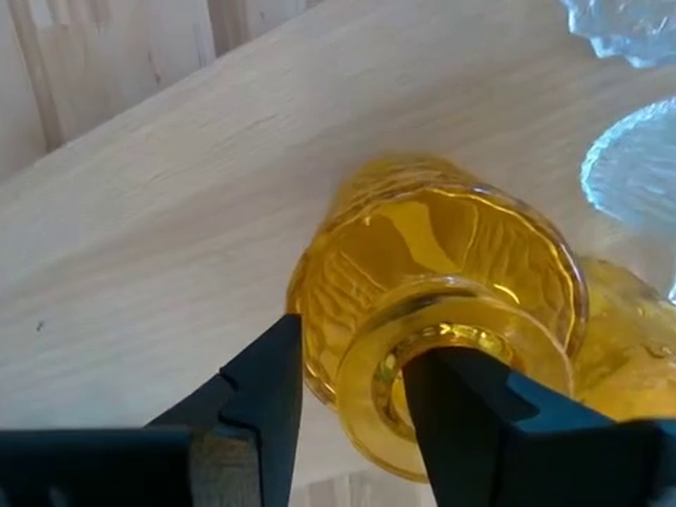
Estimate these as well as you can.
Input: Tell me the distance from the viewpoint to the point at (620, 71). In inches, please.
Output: 6.3 inches or so.
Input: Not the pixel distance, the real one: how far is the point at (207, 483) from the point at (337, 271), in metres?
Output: The distance is about 0.074 metres.
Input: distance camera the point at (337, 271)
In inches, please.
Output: Its depth is about 4.3 inches.
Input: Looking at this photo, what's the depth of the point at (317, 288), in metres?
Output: Around 0.111 metres.
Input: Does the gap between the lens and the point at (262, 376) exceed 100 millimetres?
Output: no
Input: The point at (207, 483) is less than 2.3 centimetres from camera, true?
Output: no
